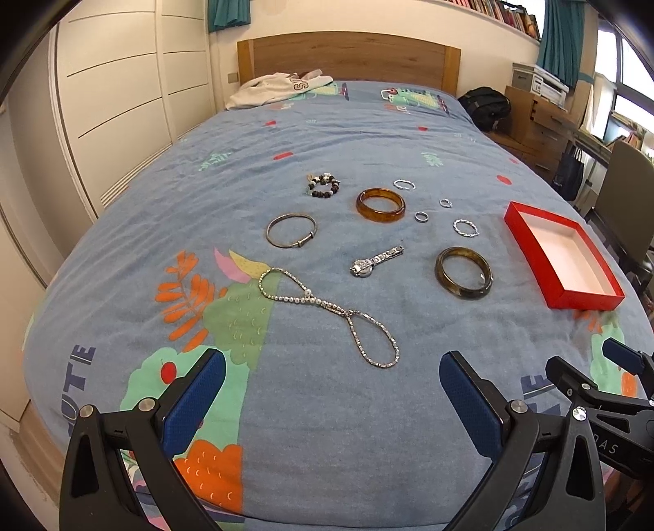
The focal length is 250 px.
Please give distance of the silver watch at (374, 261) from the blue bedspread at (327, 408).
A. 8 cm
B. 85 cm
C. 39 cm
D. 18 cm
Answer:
D. 18 cm
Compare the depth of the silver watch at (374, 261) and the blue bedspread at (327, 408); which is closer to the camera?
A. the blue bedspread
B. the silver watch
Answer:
A. the blue bedspread
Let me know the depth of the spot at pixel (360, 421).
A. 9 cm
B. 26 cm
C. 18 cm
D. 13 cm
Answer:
C. 18 cm
